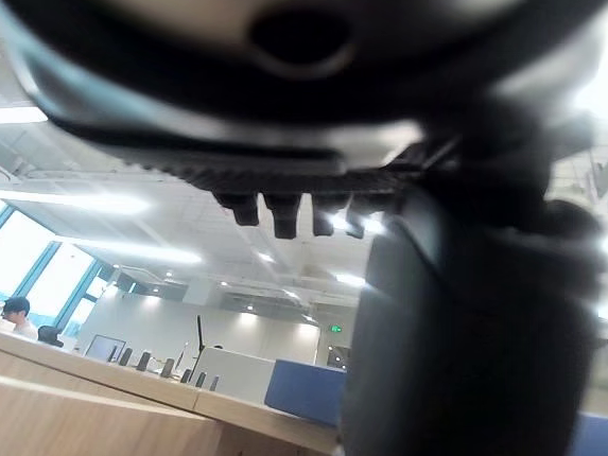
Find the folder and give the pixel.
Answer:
(308, 392)

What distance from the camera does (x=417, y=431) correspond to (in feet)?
0.181

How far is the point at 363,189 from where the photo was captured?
7.2cm

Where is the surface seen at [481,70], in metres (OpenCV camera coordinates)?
(0.025, -0.022, 0.046)

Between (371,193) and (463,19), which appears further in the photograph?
(371,193)

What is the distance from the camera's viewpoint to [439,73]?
0.046 meters

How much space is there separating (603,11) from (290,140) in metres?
0.045

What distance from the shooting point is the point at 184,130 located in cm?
5.3

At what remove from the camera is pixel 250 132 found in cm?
5.4

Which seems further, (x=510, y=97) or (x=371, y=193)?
(x=371, y=193)

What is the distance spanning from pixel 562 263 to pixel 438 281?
0.020 meters

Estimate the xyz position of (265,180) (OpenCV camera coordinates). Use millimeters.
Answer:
(-8, -9, 65)

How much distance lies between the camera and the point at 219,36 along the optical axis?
4.8 cm

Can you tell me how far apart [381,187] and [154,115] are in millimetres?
45

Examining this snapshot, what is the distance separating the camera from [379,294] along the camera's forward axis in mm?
71

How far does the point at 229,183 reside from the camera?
67mm
